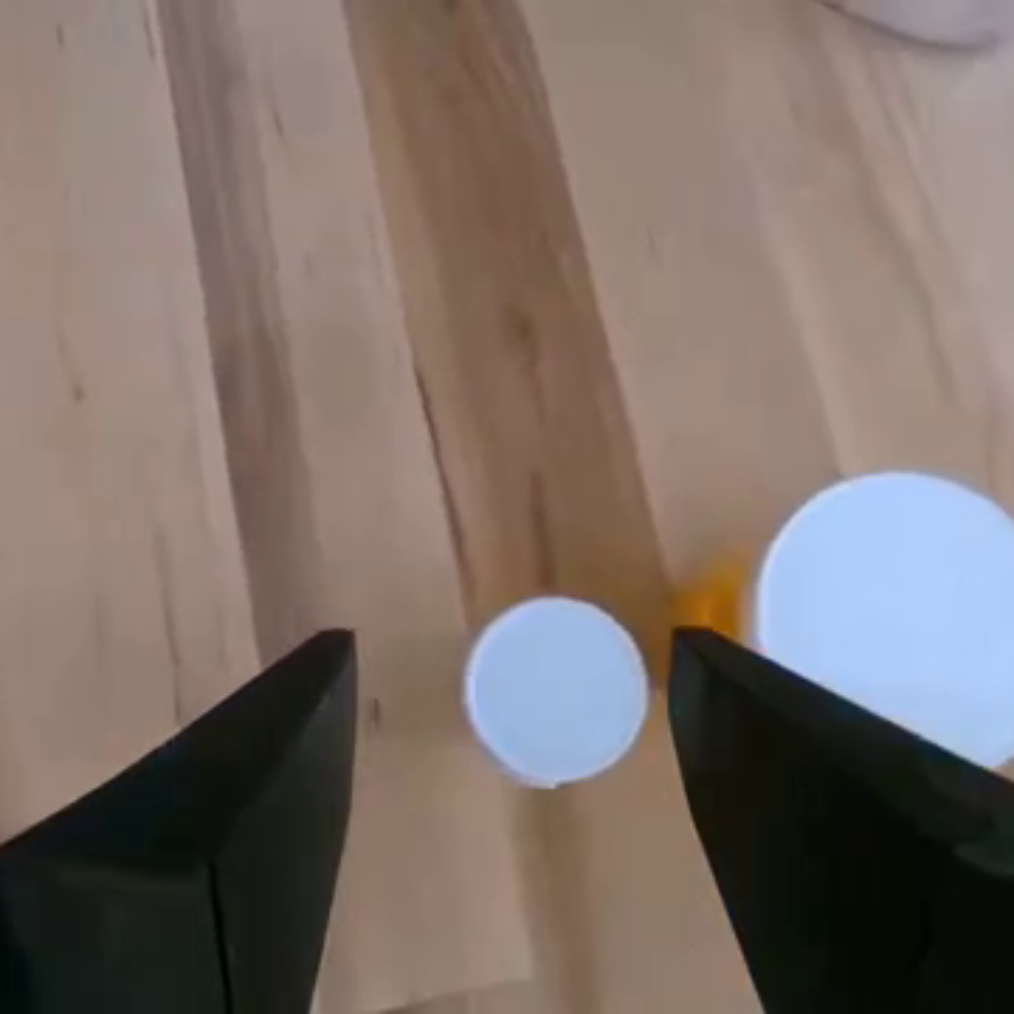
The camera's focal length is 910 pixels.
the white cap at (553,674) depth estimate: 13 cm
